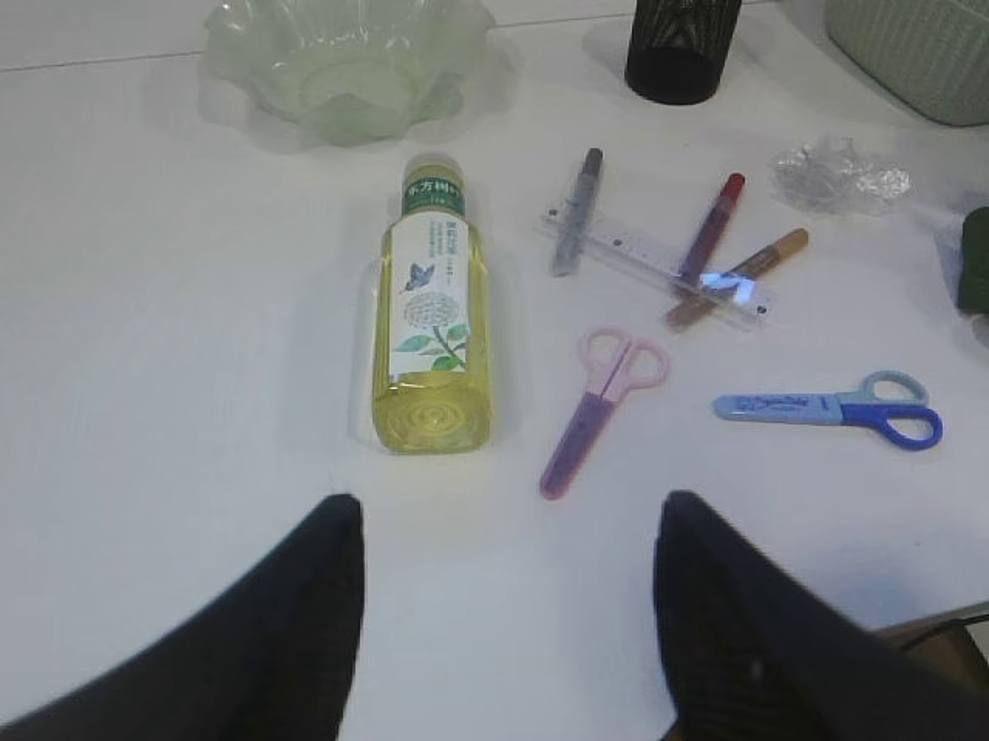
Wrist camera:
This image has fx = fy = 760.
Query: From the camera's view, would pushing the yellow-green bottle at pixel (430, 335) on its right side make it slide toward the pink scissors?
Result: No.
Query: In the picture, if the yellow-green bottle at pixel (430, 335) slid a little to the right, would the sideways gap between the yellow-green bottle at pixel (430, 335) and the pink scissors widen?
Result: No.
